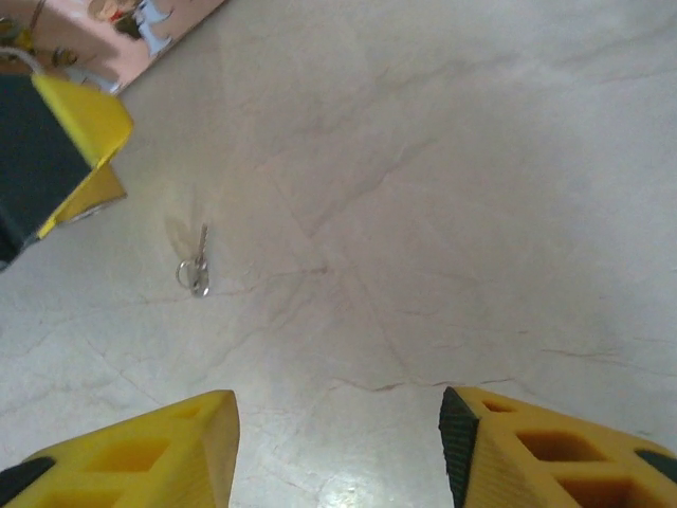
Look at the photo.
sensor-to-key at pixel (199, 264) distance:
198 mm
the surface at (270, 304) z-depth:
184 mm
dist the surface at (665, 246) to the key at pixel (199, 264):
185 mm
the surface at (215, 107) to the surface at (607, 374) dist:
197 mm
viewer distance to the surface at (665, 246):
137 mm
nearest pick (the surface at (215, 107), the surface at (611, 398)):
The surface at (611, 398)
